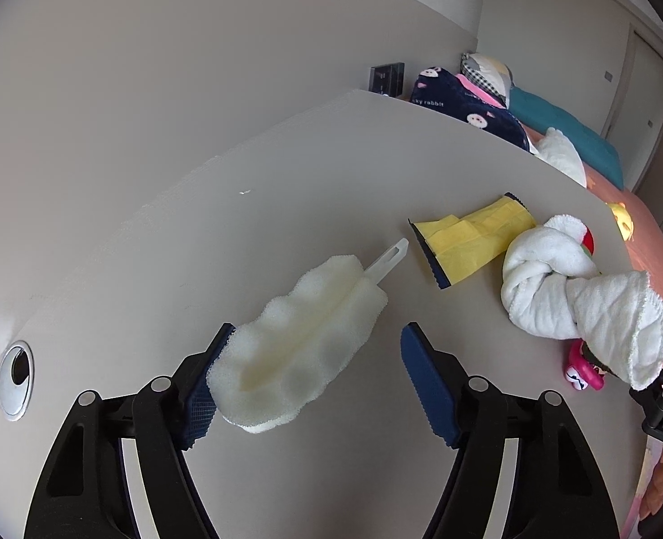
<question>Work out how far pixel x=283, y=165 is from the camera's viewpoint. I need it in centimeters.</question>
<answer>around 23.3 cm</answer>
<question>Give me the depth of pixel x=315, y=223. I need it in centimeters.</question>
<answer>around 18.7 cm</answer>
<question>depth check: pixel x=396, y=411 beyond pixel x=138, y=253?</question>
<answer>no</answer>
<question>From the camera, how far is pixel x=436, y=327? I need it in centimeters.</question>
<answer>around 14.3 cm</answer>
<question>Report the depth value at pixel x=183, y=285. I need it in centimeters.</question>
<answer>around 15.0 cm</answer>
<question>distance from camera to pixel x=129, y=72? I need it in centimeters.</question>
<answer>around 11.9 cm</answer>
